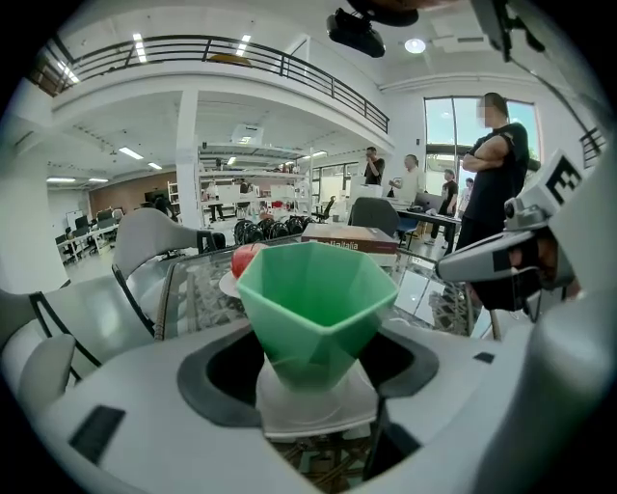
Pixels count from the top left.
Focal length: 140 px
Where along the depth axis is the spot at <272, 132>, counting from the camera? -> 323.6 centimeters
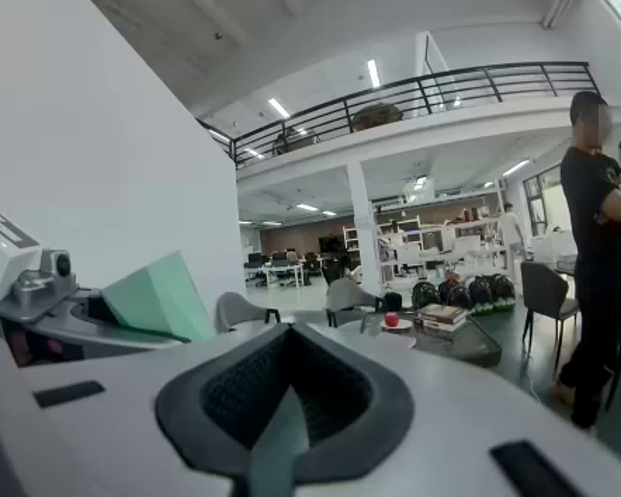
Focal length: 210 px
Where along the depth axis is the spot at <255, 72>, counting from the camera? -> 369.2 centimeters
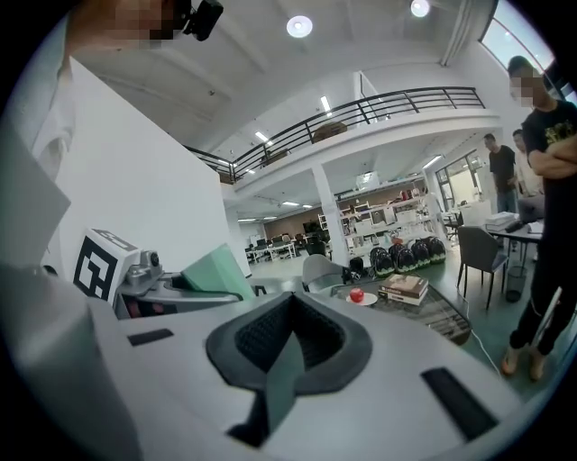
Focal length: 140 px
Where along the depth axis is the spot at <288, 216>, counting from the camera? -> 688.5 centimeters
